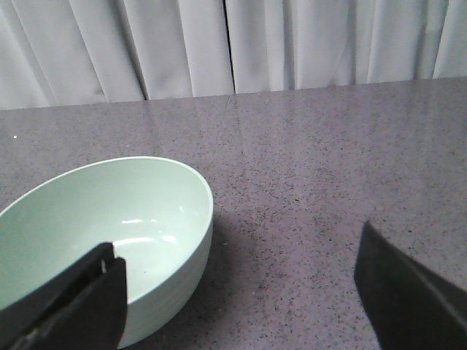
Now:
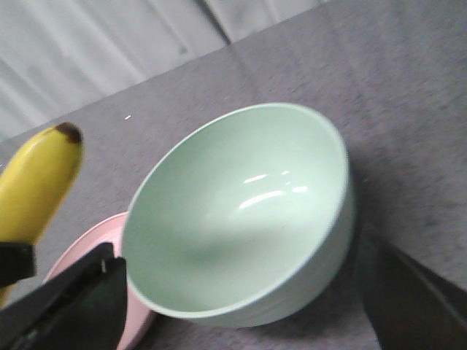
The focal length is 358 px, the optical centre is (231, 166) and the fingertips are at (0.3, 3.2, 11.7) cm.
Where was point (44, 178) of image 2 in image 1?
out of view
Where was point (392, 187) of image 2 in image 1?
[242, 253]
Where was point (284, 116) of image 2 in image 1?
[175, 171]
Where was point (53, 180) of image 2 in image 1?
out of view
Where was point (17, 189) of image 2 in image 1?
out of view
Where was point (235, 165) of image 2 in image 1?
[117, 204]
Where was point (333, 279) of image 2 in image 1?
[169, 322]
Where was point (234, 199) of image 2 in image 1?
[106, 236]
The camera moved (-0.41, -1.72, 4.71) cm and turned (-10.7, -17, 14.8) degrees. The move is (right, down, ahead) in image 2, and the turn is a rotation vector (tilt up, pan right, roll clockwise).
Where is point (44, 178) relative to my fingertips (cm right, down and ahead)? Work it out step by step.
Same point in image 1: out of view, so can't triangulate
Estimated depth ≈ 21.1 cm
Right of the camera = (x - centre x) · depth / focal length = (44 - 231) · 21.1 / 358 = -11.0 cm
Down from the camera = (y - centre y) · depth / focal length = (178 - 166) · 21.1 / 358 = 0.7 cm
Offset = (right, down, depth) - fingertips = (-11.0, 0.7, 21.1) - (0.3, 3.2, 11.7) = (-11.3, -2.5, 9.4) cm
If I closed now, would that point be between the fingertips? no
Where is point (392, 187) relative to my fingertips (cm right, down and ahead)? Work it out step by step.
Same point in image 1: (242, 253)
Lens distortion: small, but the shift is too small to rely on once the turn is undone
Estimated depth ≈ 32.0 cm
Right of the camera ≈ 14.2 cm
Down from the camera ≈ 1.9 cm
Offset = (right, down, depth) - fingertips = (14.2, 1.9, 32.0) - (0.3, 3.2, 11.7) = (13.9, -1.3, 20.3) cm
If I closed now, would that point be between the fingertips? no
